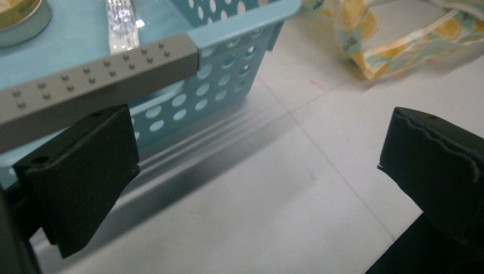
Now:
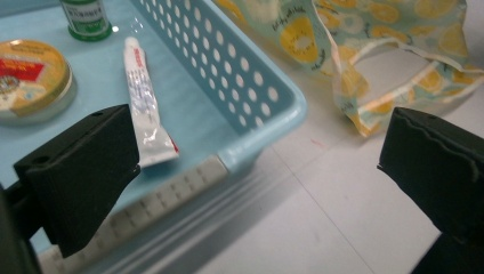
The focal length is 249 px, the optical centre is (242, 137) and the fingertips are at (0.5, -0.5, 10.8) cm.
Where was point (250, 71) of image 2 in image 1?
out of view
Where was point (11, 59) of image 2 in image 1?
out of view
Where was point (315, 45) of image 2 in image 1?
out of view
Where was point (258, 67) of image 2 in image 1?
out of view
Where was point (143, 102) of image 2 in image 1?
[122, 26]
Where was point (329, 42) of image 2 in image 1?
out of view
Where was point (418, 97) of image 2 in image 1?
[433, 43]
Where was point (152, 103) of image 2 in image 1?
[132, 28]
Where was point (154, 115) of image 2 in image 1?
[133, 40]
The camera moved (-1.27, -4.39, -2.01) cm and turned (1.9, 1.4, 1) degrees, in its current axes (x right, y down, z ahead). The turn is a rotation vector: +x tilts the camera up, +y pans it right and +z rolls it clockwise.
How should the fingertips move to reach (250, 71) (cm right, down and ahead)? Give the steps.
Same point in image 1: out of view, so can't triangulate
Depth by eye ≈ 16.4 cm
Right of the camera = (x - centre x) * depth / focal length = (250 - 242) * 16.4 / 249 = 0.5 cm
Down from the camera = (y - centre y) * depth / focal length = (71 - 137) * 16.4 / 249 = -4.3 cm
Offset = (right, down, depth) - fingertips = (0.5, -4.3, 16.4) - (0.5, -0.5, 10.8) = (0.0, -3.8, 5.6) cm
Would closing now pinch that exact spot? no
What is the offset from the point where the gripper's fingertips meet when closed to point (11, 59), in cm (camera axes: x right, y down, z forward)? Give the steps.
Same point in image 1: out of view, so can't triangulate
Depth by eye ≈ 18.9 cm
Right of the camera ≈ -17.7 cm
Down from the camera ≈ -5.9 cm
Offset = (right, down, depth) - fingertips = (-17.7, -5.9, 18.9) - (0.5, -0.5, 10.8) = (-18.2, -5.4, 8.1) cm
Would closing now pinch that exact spot? no
